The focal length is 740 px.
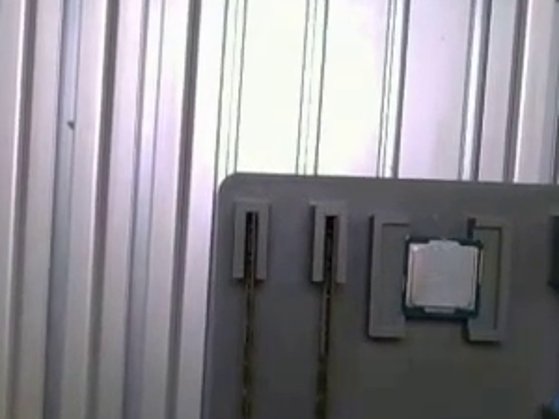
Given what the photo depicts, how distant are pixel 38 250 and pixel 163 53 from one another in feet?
0.37

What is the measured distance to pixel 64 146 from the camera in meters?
0.36

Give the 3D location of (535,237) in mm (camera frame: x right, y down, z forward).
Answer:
(121, 14, 354)

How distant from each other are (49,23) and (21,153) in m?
0.06

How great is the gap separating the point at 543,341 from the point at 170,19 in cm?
23.6

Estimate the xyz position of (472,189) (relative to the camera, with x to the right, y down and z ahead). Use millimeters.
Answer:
(91, -9, 354)

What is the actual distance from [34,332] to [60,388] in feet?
0.10

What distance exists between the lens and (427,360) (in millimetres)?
351

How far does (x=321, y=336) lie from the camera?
34.6cm

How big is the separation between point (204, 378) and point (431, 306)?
0.376 ft

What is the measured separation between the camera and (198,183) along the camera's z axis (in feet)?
1.17

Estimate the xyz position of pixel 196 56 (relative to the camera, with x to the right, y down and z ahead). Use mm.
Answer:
(-40, -73, 360)

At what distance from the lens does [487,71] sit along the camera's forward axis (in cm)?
36.3

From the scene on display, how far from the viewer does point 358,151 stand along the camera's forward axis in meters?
0.36

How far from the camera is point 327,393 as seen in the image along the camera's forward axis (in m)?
0.35

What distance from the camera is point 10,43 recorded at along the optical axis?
35.7 cm

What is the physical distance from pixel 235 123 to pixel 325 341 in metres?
0.11

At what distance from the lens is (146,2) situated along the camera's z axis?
36.1cm
